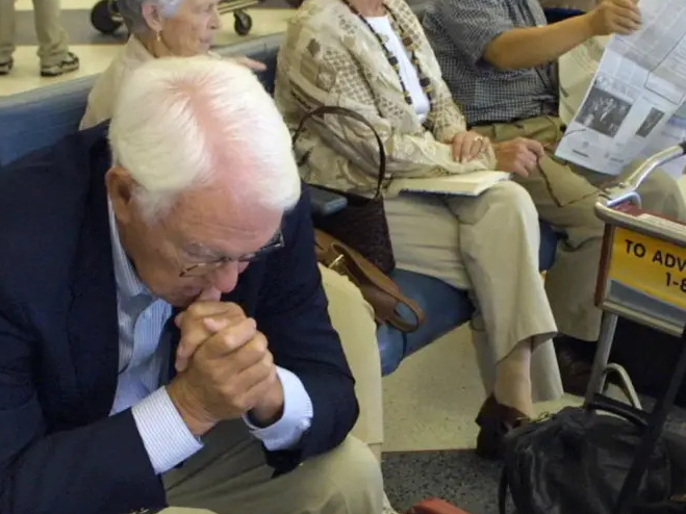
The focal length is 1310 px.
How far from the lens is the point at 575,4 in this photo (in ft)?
15.1

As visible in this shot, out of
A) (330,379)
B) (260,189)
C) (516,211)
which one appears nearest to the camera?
(260,189)

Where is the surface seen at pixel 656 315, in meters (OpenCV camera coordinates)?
(0.60, 0.11, 2.49)

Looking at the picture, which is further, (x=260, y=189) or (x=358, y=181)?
(x=358, y=181)

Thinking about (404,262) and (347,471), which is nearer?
(347,471)

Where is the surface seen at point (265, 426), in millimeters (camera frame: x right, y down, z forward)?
(-109, 243, 1888)

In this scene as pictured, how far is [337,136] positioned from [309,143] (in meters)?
0.09

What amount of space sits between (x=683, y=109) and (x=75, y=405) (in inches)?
65.3

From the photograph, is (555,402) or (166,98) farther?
(555,402)

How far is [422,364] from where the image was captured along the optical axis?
3527 mm

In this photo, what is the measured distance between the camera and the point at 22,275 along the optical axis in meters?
1.69

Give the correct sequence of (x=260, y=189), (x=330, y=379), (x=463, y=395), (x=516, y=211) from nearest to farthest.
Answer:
1. (x=260, y=189)
2. (x=330, y=379)
3. (x=516, y=211)
4. (x=463, y=395)

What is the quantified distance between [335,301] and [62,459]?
2.96 feet

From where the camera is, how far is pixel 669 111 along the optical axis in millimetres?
2814

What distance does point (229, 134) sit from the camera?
1.62 metres

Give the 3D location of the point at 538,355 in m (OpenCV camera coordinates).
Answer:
(0.44, 0.22, 2.94)

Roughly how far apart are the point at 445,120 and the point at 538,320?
59cm

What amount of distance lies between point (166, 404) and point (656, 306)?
44.3 inches

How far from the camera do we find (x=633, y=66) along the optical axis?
278 cm

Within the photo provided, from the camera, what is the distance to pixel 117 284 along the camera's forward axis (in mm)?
1803

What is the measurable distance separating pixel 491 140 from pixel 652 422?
202 centimetres

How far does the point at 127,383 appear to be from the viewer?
1936mm

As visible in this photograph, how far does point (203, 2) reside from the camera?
2880mm
